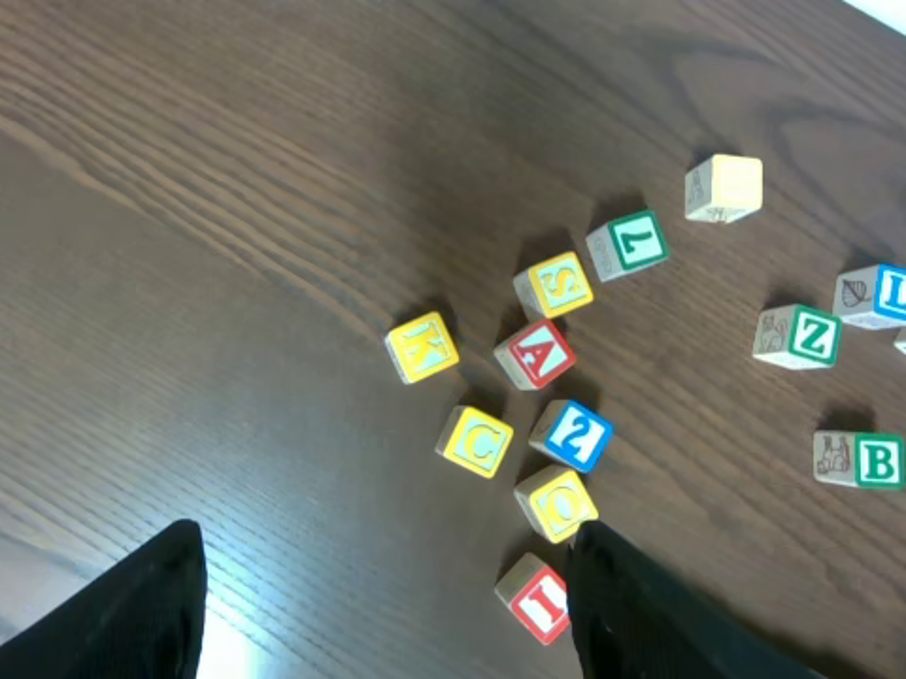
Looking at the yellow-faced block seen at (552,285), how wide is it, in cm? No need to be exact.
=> 4 cm
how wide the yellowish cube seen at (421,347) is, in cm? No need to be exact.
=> 3 cm
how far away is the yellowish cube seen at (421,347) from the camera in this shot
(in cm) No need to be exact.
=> 33 cm
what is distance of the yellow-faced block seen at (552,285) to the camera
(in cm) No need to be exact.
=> 34 cm
